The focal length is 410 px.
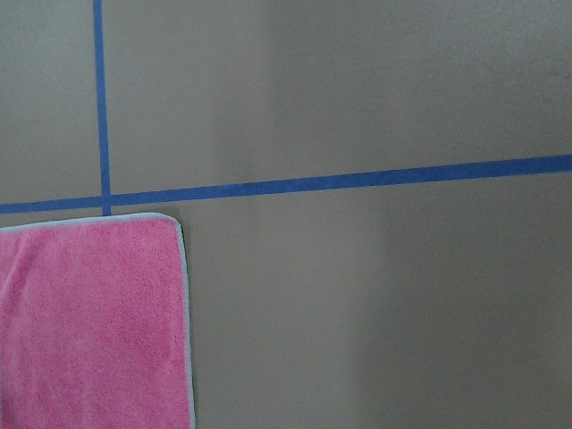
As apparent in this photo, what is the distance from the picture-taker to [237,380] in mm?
328

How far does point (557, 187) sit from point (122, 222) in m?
0.334

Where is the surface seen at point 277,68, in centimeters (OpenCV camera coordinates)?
(-0.7, -11.1, 31.8)

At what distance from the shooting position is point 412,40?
0.282 metres

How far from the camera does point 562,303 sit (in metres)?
0.250

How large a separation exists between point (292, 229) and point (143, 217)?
138 mm

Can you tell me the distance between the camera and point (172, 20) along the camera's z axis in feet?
1.156

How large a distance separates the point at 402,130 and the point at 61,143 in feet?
1.043

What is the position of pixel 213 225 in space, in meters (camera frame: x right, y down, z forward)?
(-0.060, 0.010, 0.337)

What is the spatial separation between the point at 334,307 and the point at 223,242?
0.102 m

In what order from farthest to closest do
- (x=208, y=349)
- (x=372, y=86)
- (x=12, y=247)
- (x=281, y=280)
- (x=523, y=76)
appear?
(x=12, y=247), (x=208, y=349), (x=281, y=280), (x=372, y=86), (x=523, y=76)

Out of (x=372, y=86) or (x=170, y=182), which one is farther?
(x=170, y=182)

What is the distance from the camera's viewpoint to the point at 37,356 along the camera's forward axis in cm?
40.4

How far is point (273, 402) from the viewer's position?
0.317m

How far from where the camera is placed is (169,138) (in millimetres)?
353

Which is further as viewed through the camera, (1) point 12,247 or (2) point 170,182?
(1) point 12,247

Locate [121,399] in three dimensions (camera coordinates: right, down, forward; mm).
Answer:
(-147, 166, 366)

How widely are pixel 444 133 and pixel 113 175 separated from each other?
0.282 meters

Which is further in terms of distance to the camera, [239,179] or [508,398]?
[239,179]

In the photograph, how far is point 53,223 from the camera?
39.9 cm

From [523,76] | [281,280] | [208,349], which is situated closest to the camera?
[523,76]

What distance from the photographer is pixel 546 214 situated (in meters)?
0.253

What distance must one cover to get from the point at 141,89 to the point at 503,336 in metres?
0.341
